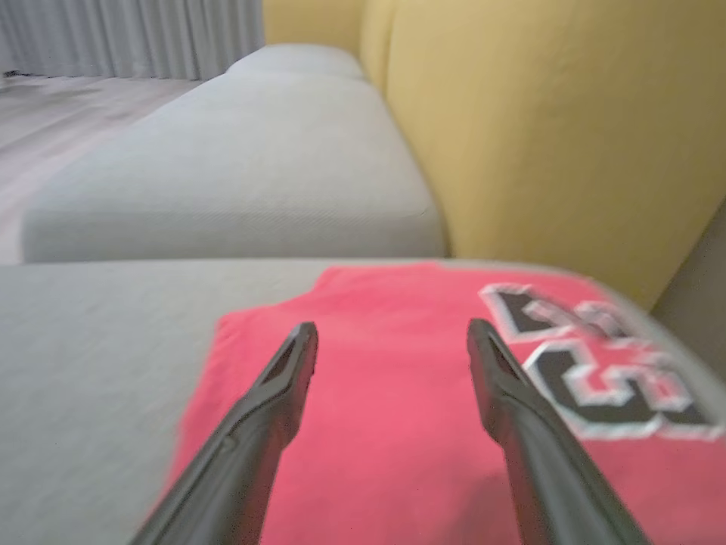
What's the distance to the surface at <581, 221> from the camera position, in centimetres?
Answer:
41.5 cm.
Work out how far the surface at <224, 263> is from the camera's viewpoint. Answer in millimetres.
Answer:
322 mm.
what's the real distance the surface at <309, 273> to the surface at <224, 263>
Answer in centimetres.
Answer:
7.4 cm.
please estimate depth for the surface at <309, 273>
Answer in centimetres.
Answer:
31.0 cm.
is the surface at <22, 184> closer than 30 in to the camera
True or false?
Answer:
False.
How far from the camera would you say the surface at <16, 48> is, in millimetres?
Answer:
2975 mm.
